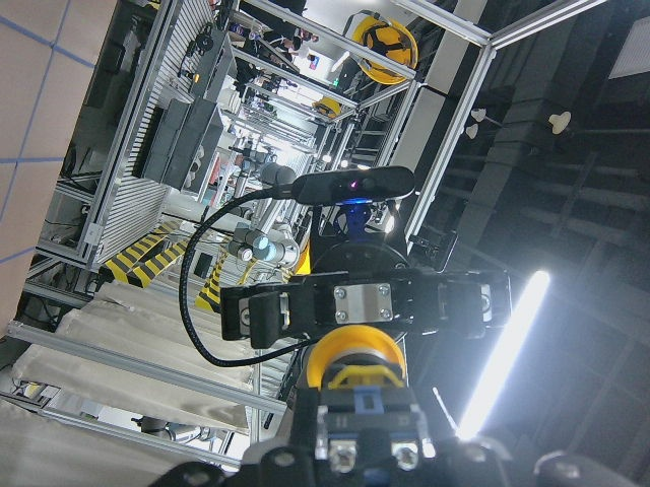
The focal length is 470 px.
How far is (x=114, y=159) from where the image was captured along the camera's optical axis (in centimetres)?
172.0

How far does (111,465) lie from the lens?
205.3 centimetres

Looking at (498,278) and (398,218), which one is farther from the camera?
(398,218)

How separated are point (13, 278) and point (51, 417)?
1.22m

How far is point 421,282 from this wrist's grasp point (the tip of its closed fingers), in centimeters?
11.0

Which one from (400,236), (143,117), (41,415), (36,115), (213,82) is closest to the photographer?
(400,236)

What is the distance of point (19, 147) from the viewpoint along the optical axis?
3.089 feet

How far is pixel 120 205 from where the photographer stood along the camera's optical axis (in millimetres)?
1912

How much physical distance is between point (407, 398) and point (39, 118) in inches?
42.75

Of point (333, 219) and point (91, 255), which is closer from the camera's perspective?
point (333, 219)

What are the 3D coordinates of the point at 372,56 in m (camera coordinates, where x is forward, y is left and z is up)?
(1.743, -0.164, 0.701)

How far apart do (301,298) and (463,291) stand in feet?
0.28

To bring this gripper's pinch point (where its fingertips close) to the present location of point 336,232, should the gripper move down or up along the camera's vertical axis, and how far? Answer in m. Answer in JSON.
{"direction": "up", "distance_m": 0.066}

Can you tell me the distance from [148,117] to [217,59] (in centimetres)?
65.9

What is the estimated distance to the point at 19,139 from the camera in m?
0.93

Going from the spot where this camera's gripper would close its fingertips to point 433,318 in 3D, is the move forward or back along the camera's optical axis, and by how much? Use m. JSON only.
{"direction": "forward", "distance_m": 0.082}

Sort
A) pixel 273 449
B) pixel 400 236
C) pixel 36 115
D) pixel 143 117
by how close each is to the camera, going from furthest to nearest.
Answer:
pixel 143 117
pixel 36 115
pixel 400 236
pixel 273 449

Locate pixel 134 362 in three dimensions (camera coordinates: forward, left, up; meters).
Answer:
(1.449, 0.595, -0.361)

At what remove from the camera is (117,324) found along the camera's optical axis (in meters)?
2.74

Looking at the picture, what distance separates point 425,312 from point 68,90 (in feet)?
3.61

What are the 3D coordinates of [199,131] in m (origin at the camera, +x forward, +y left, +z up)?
(1.918, 0.522, 0.465)

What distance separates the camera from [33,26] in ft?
2.72

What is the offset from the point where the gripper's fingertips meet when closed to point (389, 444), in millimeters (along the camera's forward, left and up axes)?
(-38, -4, 6)

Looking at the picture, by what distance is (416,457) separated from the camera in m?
0.12

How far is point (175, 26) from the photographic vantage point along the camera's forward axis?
1.72 m

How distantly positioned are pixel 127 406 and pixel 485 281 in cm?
241.2

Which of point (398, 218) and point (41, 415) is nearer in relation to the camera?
point (398, 218)
